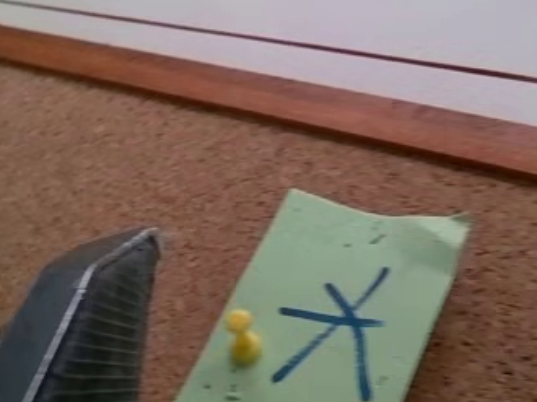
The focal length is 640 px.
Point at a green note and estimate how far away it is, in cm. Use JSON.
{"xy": [344, 285], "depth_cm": 16.5}
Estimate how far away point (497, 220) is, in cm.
16.9
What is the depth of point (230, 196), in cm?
19.2
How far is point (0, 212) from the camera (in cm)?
20.7
